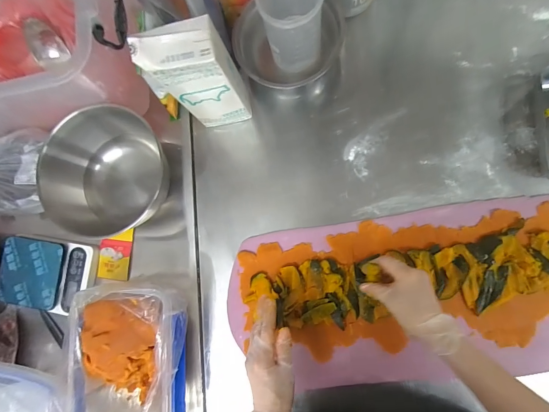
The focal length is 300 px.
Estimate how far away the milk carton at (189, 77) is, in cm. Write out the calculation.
Opposite edges: (164, 25), (217, 126)
Real size ≈ 17.6 cm
Apparent size = √((217 − 164)² + (126 − 25)²) = 114 px
Depth = focal length × real size ÷ apparent size = 300 × 17.6 ÷ 114 = 46.3 cm
